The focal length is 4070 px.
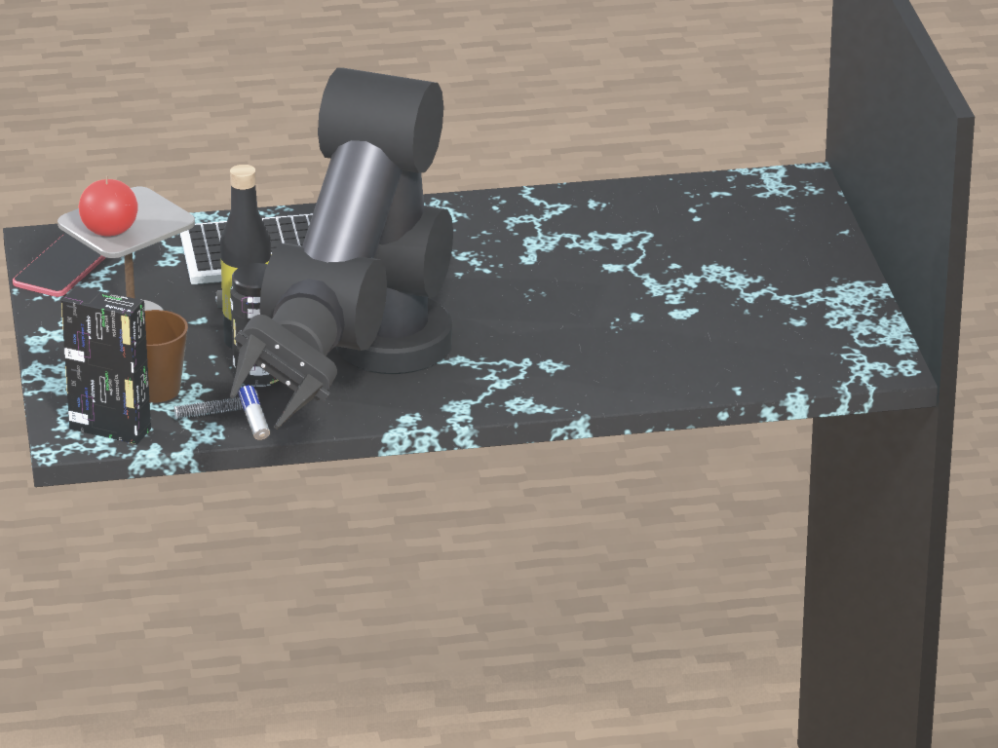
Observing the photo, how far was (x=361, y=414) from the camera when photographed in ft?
15.613

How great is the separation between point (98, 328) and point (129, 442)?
0.150 m

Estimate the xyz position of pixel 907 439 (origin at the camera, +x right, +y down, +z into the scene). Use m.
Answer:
(0.500, 0.080, 4.980)

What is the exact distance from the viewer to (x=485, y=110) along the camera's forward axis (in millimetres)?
7427

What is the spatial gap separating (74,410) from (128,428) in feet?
0.227

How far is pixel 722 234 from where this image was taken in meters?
5.121

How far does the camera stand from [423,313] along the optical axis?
15.900ft

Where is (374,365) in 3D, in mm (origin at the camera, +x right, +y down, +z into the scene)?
(-147, -10, 4828)

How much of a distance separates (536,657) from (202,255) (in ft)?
3.822

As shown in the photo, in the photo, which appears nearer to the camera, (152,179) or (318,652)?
(318,652)

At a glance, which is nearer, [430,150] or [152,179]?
[430,150]

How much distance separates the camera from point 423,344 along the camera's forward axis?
482.6 cm

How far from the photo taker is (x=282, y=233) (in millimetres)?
5090

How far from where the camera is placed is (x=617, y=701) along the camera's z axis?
5877 millimetres

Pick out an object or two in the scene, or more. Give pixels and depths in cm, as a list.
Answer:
- phone (58, 267): 503.4 cm
- battery (253, 412): 443.6 cm

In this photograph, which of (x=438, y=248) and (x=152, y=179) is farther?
(x=152, y=179)

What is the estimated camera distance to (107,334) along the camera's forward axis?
463.7cm

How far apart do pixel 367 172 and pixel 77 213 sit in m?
0.421
